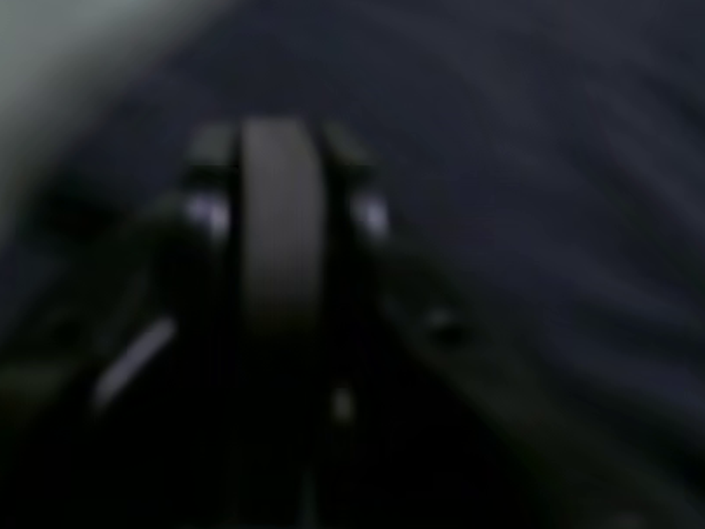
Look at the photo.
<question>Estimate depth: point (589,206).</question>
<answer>24.0 centimeters</answer>
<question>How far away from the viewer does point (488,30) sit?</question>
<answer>26.3 centimeters</answer>
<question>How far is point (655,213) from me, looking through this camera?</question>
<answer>24.1 centimeters</answer>
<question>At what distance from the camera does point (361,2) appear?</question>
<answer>26.2 centimeters</answer>
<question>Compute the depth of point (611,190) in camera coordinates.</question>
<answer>24.3 centimeters</answer>
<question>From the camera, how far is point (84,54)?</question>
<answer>24.0 centimeters</answer>
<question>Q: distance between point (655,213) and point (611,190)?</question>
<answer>1.2 centimeters</answer>
